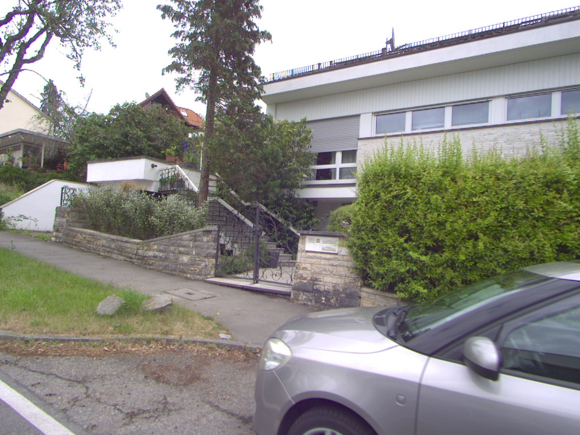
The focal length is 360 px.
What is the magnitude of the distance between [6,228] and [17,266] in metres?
8.82

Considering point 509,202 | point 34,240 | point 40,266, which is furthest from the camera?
point 34,240

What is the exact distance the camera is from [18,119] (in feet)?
113

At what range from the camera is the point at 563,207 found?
418 centimetres

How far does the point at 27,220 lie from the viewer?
13.4 metres

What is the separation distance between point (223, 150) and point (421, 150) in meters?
5.22

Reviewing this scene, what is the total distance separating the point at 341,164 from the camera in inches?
488

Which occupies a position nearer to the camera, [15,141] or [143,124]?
[143,124]

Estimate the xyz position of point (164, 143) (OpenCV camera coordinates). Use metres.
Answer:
(-7.23, -4.11, 20.64)

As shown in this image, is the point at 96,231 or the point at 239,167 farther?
the point at 96,231

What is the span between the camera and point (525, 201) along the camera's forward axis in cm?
445

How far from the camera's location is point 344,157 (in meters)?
12.7

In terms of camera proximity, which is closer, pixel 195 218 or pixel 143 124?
pixel 195 218

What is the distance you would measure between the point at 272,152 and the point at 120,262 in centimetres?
475

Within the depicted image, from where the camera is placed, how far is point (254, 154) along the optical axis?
966 cm

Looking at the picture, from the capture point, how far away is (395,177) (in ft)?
17.6

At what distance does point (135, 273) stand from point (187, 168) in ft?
27.7

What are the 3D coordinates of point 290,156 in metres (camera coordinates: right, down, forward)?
(0.02, -1.88, 11.55)

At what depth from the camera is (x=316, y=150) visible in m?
12.9

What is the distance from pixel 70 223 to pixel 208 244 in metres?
5.79

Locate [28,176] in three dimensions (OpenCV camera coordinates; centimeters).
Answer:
(-1708, -256, 2330)

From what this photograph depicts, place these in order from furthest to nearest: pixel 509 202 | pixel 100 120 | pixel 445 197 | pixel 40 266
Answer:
pixel 100 120 → pixel 40 266 → pixel 445 197 → pixel 509 202

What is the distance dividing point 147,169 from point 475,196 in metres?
12.1
